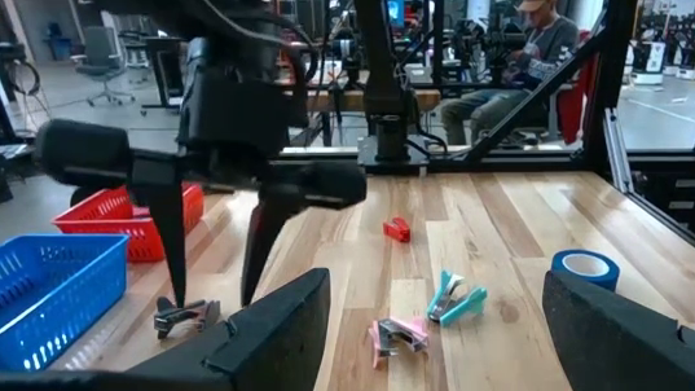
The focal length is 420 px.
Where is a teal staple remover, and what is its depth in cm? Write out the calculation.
Pixel: (452, 304)
Edges: (435, 294), (481, 312)
Apparent span = sqrt((481 - 435)^2 + (312 - 294)^2) = 49 px
True span ≈ 4.6 cm
Distance from the camera = focal length * true span / apparent span = 420 * 4.6 / 49 = 39.4 cm
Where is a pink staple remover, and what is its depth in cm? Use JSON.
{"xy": [391, 329], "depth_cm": 34.7}
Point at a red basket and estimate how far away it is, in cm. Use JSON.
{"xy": [83, 220], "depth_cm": 44.4}
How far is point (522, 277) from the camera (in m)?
0.440
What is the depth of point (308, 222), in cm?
56.8
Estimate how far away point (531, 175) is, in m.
0.731
